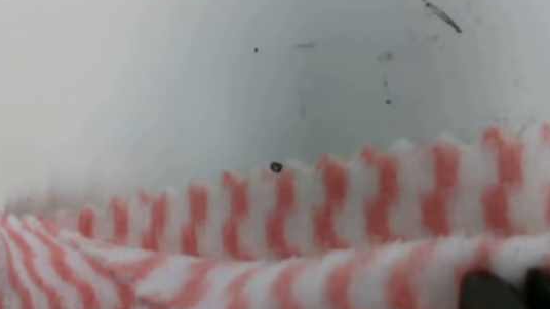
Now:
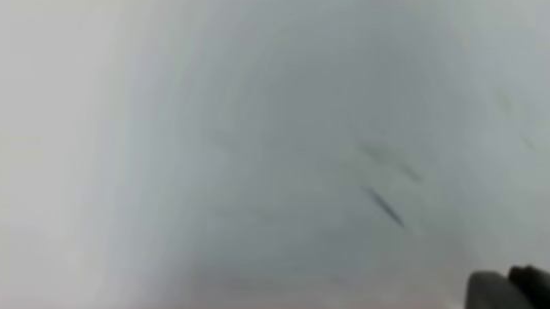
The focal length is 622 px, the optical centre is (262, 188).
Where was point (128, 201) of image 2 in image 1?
[129, 63]
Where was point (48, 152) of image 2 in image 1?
[40, 25]
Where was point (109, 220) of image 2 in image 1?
[109, 86]
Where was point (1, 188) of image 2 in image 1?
out of view
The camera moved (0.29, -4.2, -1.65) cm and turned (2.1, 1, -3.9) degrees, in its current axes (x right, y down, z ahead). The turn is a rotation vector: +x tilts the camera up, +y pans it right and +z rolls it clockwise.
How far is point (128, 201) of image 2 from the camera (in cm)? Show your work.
Same point in image 1: (129, 63)
Lens distortion: small
With the camera's turn undone = (129, 63) rotated by (-2.1, -1, 3.9) degrees = (127, 77)
Shift in y = 77 - 201 = -124 px
Pixels from centre = 77 - 188 = -111 px
Depth = (focal length * move down - pixels from centre * move ahead) / shift = (622 * (-4.2) - (-111) * (-1.65)) / (-124) = (-2612.4 - 183.15) / (-124) = -2795.55 / (-124) = 22.5 cm
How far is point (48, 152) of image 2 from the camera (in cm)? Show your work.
Same point in image 1: (40, 25)
Lens distortion: small
With the camera's turn undone = (40, 25) rotated by (-2.1, -1, 3.9) degrees = (41, 33)
Shift in y = 33 - 152 = -119 px
Pixels from centre = 33 - 188 = -155 px
Depth = (focal length * move down - pixels from centre * move ahead) / shift = (622 * (-4.2) - (-155) * (-1.65)) / (-119) = (-2612.4 - 255.75) / (-119) = -2868.15 / (-119) = 24.1 cm
